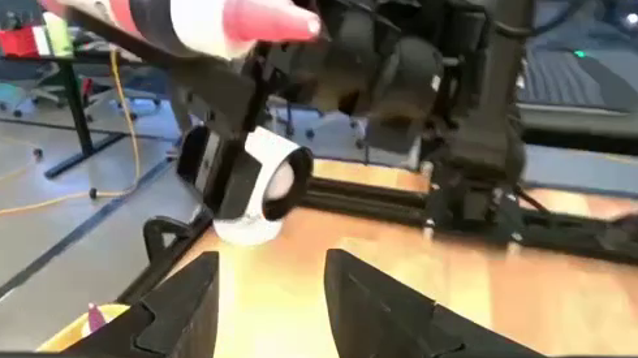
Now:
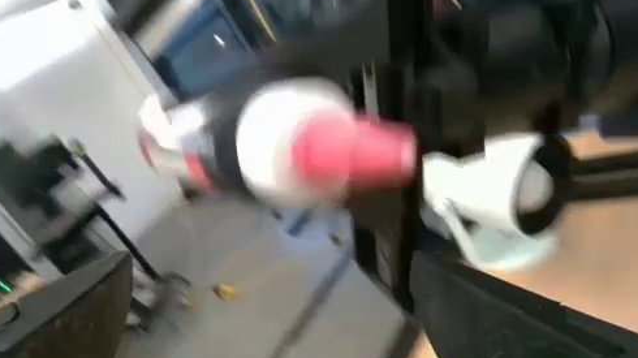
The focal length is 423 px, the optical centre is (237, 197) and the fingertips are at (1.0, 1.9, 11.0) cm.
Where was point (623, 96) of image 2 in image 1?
[383, 113]
